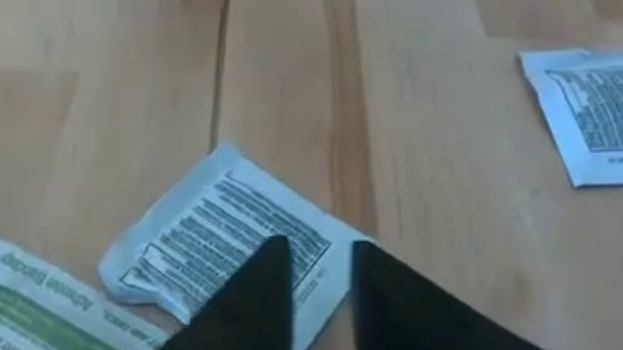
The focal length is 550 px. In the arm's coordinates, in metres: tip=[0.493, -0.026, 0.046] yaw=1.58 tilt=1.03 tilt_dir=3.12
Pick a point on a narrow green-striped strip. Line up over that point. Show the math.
Narrow green-striped strip: pixel (28, 315)
Going straight down, the gripper lands at: (314, 313)
Error right in the image ≈ -0.066 m
Error up in the image ≈ -0.001 m
Image right, in the arm's axes = (cos(yaw), sin(yaw)) = (cos(1.58), sin(1.58)) = (-0.009, 1.000)
Image up, in the arm's axes = (-sin(yaw), cos(yaw)) = (-1.000, -0.009)
Move = error right · image right + error up · image up = -0.066 · (-0.009, 1.000) + (-0.001) · (-1.000, -0.009) = (0.002, -0.066) m
Target = tip + move = (0.493, -0.026) + (0.002, -0.066) = (0.495, -0.092) m
Length of the move = √(0.002² + (-0.066)²) = 0.066 m
Lined up before the move (within 0.02 m)? 0.066 ≥ 0.02, so no
